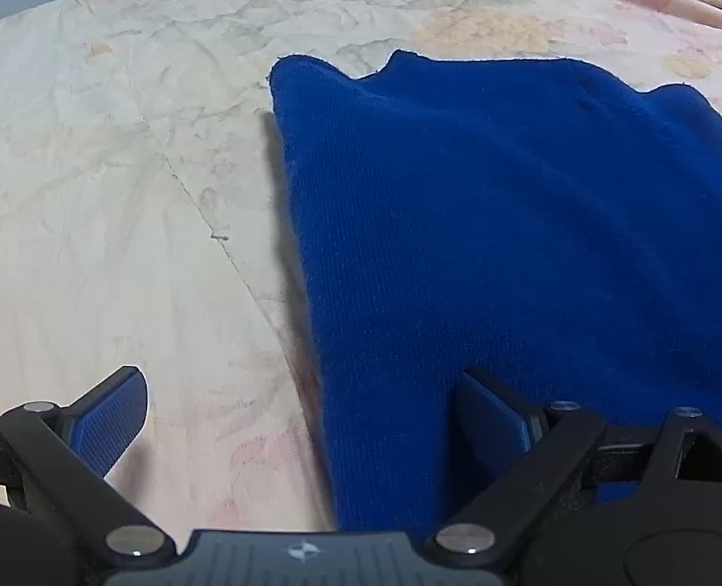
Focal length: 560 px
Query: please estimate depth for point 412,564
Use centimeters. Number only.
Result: 6.0
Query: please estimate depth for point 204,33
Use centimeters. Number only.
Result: 39.1
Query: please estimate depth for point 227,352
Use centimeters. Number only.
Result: 20.8
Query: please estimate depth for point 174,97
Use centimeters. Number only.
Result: 33.0
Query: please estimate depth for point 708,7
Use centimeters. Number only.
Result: 36.0
